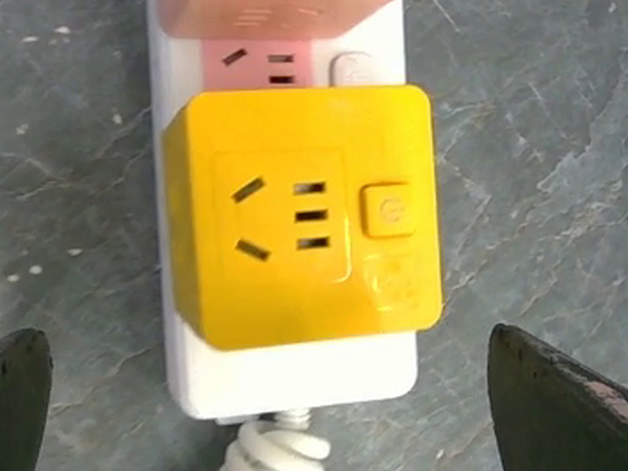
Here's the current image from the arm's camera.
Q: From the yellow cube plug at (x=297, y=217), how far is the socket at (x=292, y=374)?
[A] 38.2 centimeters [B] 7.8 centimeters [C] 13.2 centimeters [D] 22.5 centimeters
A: B
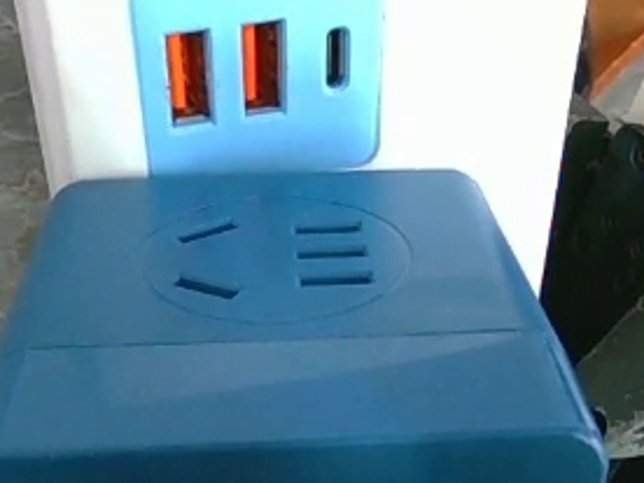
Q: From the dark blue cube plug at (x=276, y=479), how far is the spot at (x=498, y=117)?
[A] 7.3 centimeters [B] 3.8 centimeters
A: A
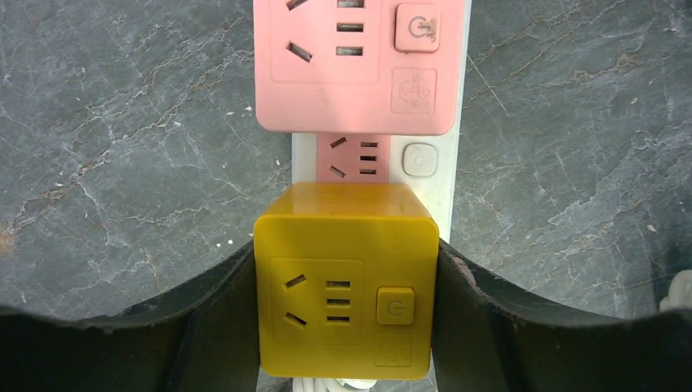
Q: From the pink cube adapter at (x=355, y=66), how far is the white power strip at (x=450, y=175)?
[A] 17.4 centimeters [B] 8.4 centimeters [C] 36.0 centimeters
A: B
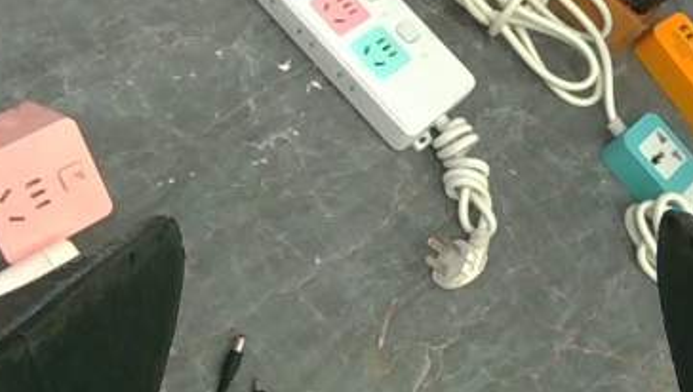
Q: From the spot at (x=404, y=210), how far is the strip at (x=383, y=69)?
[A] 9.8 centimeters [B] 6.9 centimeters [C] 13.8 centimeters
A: A
